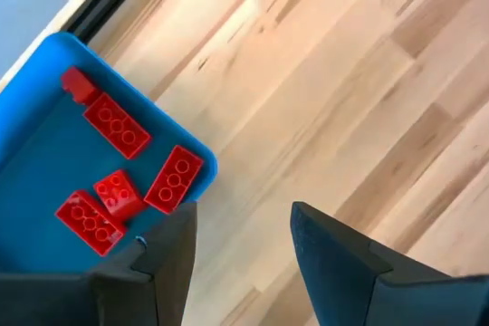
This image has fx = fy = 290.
The lateral correction needed for the red studded block near (81, 213) is to the left.
Distance from the claw tips to the blue bin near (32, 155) is estimated at thirty centimetres.
By my estimate, the red studded block near (81, 213) is twenty-nine centimetres from the camera.
